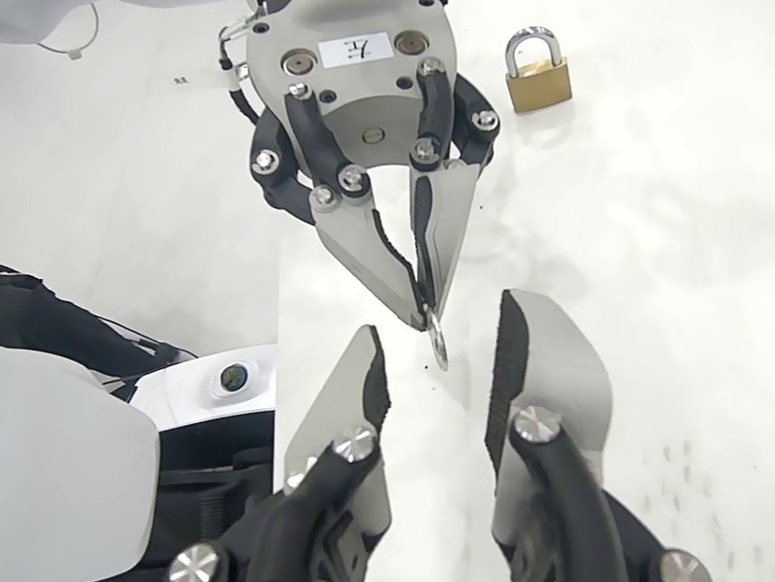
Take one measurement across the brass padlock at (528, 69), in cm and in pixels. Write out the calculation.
Real size ~ 4.1 cm
Edge pixels: (507, 74), (566, 61)
Size in pixels = sqrt((566 - 507)**2 + (74 - 61)**2) = 60 px
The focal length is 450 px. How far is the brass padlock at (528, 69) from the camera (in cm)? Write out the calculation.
Distance from the camera = focal length * real size / size in pixels = 450 * 4.1 / 60 = 30.7 cm
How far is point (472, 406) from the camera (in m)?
0.275
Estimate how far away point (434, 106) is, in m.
0.141
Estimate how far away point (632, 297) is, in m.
0.264
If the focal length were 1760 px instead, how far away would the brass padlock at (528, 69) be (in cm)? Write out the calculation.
Distance from the camera = focal length * real size / size in pixels = 1760 * 4.1 / 60 = 120.3 cm
